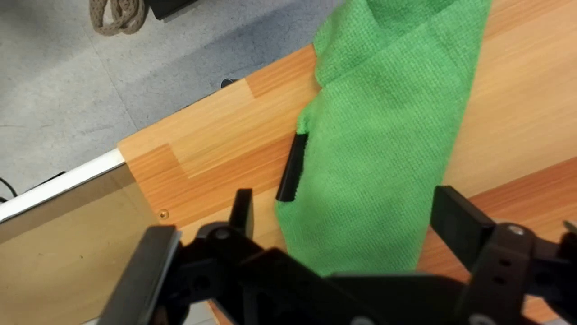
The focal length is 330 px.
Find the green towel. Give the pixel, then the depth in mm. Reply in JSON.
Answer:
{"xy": [378, 153], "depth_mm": 220}

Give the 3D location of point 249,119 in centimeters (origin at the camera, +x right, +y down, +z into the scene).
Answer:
(-2.7, -3.0, 23.1)

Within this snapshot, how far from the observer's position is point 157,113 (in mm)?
867

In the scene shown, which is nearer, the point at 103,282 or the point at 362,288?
the point at 362,288

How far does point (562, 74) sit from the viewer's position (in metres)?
0.206

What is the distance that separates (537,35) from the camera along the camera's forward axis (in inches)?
8.02

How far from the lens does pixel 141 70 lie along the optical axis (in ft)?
2.768

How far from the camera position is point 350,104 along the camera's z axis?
0.705 feet

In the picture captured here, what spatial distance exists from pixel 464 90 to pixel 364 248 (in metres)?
0.121

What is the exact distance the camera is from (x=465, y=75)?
20.0cm

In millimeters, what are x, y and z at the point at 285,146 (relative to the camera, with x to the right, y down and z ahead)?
(-2, -11, 233)

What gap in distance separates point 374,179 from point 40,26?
990mm

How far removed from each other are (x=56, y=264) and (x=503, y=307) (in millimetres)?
447

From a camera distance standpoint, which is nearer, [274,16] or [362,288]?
[362,288]

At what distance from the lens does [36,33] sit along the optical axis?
2.774ft

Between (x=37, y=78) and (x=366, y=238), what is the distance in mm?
1002

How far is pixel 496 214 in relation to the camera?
229 millimetres

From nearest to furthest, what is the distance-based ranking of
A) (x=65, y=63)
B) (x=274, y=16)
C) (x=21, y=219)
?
(x=21, y=219), (x=274, y=16), (x=65, y=63)
